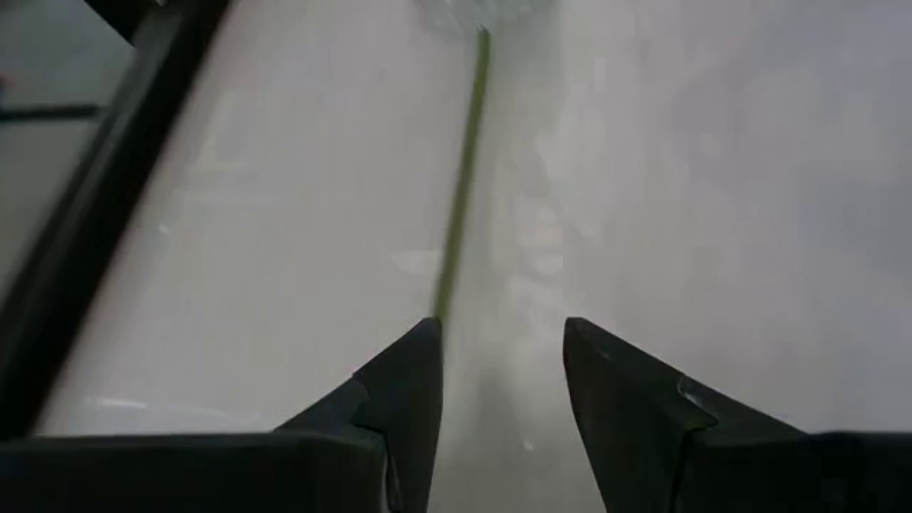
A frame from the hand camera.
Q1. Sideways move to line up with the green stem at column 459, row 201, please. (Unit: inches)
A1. For the green stem at column 459, row 201: 0.4 inches left.

